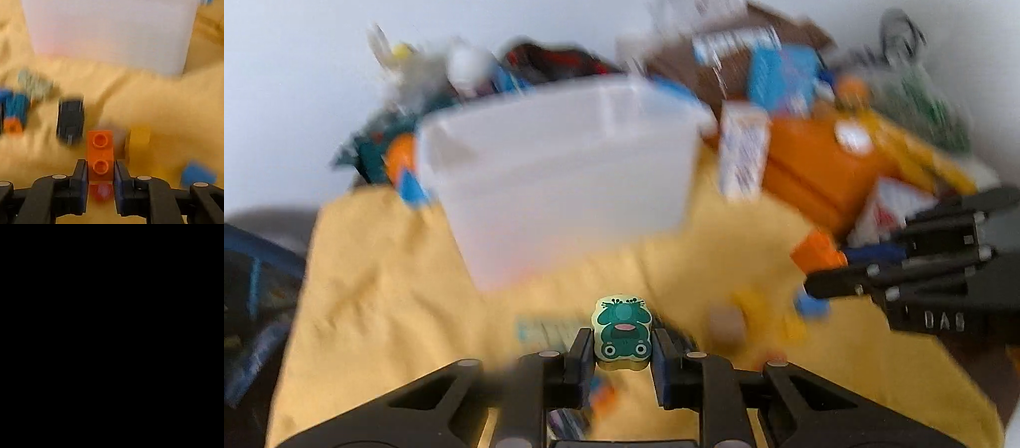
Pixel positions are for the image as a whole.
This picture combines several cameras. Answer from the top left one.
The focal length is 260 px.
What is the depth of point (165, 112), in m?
0.299
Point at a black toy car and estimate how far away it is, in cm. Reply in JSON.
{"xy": [71, 117], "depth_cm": 27.7}
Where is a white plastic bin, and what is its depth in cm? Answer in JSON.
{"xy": [109, 18], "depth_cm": 30.4}
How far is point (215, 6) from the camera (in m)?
0.393
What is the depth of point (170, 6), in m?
0.269
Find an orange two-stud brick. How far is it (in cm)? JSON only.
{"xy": [100, 156], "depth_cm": 12.7}
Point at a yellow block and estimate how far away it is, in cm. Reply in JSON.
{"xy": [137, 143], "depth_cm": 23.6}
